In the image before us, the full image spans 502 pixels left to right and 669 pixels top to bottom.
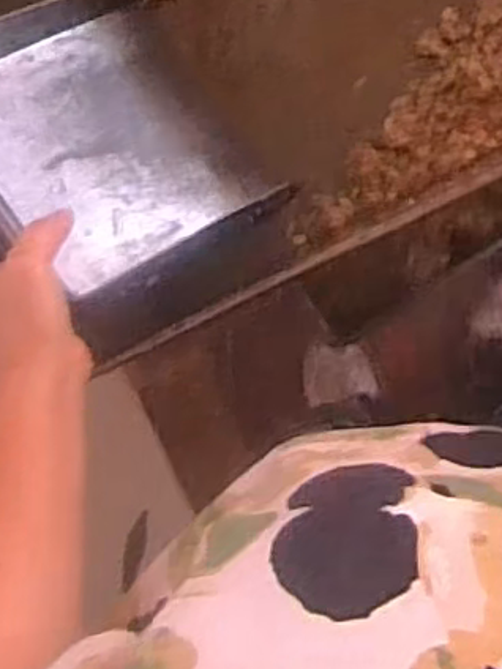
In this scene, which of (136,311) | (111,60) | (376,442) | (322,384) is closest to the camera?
(376,442)

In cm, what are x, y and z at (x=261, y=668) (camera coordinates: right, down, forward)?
(0.3, 9.8, 29.3)

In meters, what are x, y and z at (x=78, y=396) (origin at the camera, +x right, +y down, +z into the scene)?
(-0.102, 0.035, 0.560)

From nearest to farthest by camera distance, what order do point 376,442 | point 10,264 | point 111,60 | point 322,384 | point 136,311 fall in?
point 376,442 → point 10,264 → point 136,311 → point 111,60 → point 322,384

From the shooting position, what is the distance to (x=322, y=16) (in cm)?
78.8

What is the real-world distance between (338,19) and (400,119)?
12.4 cm

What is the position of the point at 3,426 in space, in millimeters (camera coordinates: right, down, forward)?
(-134, 48, 519)

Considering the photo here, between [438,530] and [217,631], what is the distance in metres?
0.079

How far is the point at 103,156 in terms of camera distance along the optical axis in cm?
69.4

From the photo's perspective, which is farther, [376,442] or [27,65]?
[27,65]

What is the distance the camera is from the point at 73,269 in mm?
634

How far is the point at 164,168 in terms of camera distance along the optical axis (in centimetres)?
71.6

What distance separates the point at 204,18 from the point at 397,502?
0.564 metres

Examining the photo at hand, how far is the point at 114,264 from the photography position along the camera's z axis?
2.147 feet

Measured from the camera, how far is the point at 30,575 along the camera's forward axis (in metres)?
0.499

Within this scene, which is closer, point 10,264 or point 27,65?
point 10,264

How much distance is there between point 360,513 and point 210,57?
54.6 centimetres

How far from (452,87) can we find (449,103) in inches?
0.51

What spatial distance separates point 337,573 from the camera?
314 millimetres

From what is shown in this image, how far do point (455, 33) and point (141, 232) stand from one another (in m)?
0.301

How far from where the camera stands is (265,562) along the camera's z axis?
1.088 feet

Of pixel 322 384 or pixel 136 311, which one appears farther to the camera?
pixel 322 384

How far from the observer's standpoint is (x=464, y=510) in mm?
328
